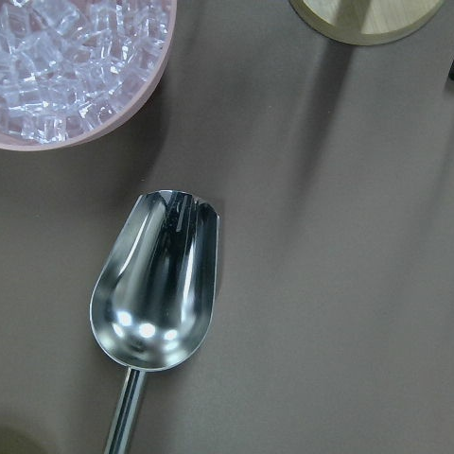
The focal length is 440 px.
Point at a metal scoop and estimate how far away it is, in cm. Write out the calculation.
Location: (151, 303)
Opposite edges: (91, 315), (206, 331)
Apparent size = √((206 − 91)² + (331 − 315)²) = 116 px
Actual size ≈ 9.4 cm
Depth = focal length × actual size ÷ apparent size = 440 × 9.4 ÷ 116 = 35.7 cm
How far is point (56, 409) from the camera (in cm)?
39.7
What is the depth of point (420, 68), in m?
0.378
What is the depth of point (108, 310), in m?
0.355
